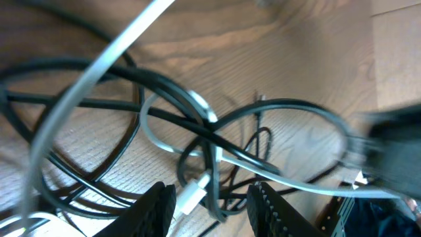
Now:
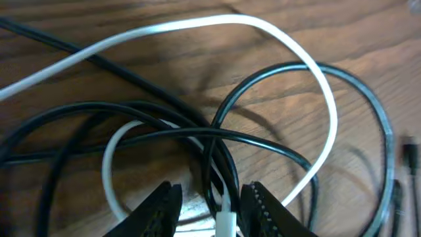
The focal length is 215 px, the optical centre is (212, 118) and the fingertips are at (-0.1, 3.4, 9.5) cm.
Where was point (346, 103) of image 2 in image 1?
[212, 67]
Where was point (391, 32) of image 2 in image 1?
[244, 19]
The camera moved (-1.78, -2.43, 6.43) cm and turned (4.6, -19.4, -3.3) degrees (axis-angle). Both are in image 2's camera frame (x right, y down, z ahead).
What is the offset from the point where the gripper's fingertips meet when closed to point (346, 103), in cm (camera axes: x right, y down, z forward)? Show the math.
In image 1: (212, 67)
Lens distortion: small
Without the rotation = (212, 67) rotated by (-4.6, 19.4, 3.3) degrees = (290, 85)
Shift in x = 290 - 346 = -56 px
Pixels from centre = 290 - 212 = 78 px
Depth = (focal length * move right - pixels from centre * move ahead) / shift = (215 * (-1.78) - 78 * 6.43) / (-56) = (-382.7 - 501.54) / (-56) = -884.24 / (-56) = 15.8 cm
Right of the camera ~ 10.0 cm
Down from the camera ~ -1.1 cm
From the fingertips = (right, down, depth) - fingertips = (10.0, -1.1, 15.8) - (-0.1, 3.4, 9.5) = (10.1, -4.5, 6.3) cm
Between the fingers? no
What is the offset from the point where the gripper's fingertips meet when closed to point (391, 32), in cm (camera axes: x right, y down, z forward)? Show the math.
In image 1: (244, 19)
Lens distortion: small
Without the rotation = (244, 19) rotated by (-4.6, 19.4, 3.3) degrees = (329, 33)
Shift in x = 329 - 391 = -62 px
Pixels from centre = 329 - 212 = 117 px
Depth = (focal length * move right - pixels from centre * move ahead) / shift = (215 * (-1.78) - 117 * 6.43) / (-62) = (-382.7 - 752.31) / (-62) = -1135.01 / (-62) = 18.3 cm
Right of the camera ~ 15.5 cm
Down from the camera ~ -7.5 cm
From the fingertips = (right, down, depth) - fingertips = (15.5, -7.5, 18.3) - (-0.1, 3.4, 9.5) = (15.6, -10.9, 8.8) cm
Between the fingers? no
